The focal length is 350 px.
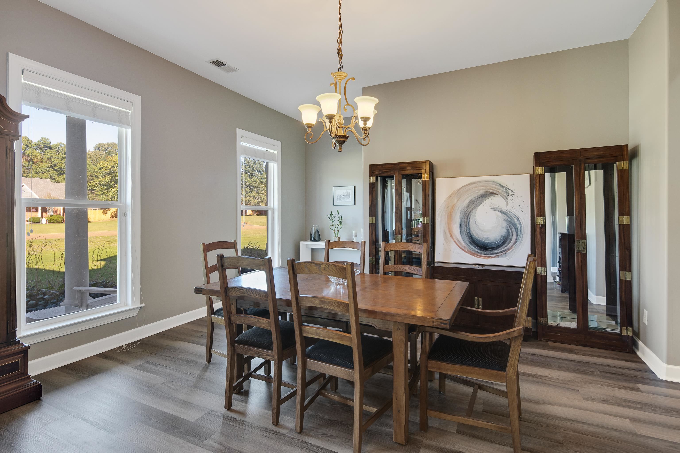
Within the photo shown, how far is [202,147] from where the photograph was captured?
4.27 m

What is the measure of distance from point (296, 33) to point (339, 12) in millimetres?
567

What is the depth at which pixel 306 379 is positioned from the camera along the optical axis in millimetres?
2146

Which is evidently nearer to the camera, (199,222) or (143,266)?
(143,266)

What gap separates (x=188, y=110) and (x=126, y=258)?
182cm

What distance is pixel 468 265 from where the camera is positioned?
3.92m

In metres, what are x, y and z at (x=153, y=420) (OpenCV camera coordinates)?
(-1.14, 1.18, 2.11)

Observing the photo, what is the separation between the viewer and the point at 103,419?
212 cm

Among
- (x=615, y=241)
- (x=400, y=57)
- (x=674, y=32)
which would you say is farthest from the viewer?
(x=400, y=57)

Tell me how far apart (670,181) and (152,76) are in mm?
4778

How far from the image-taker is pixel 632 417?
2115mm

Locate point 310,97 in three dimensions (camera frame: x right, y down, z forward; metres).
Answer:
(-0.41, -1.83, 4.92)

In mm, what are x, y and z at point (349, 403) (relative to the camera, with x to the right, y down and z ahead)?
(52, 983, 1924)

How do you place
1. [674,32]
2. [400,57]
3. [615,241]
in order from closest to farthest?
[674,32] < [615,241] < [400,57]

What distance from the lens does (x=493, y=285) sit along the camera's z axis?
3.54 meters

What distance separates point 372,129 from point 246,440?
3.75 meters

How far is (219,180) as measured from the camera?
4531 mm

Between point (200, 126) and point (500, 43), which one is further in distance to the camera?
point (200, 126)

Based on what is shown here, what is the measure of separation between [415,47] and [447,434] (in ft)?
11.1

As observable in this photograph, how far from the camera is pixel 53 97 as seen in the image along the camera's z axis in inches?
113

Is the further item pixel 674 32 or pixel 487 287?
pixel 487 287

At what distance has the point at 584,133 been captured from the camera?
355cm

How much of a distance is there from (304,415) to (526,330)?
8.29 ft
